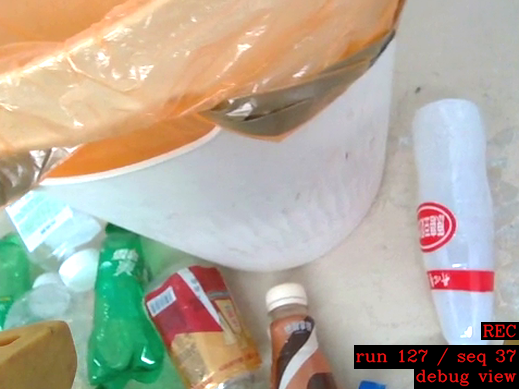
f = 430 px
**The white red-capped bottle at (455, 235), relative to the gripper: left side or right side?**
Right

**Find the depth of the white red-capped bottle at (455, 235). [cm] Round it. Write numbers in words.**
Thirty centimetres

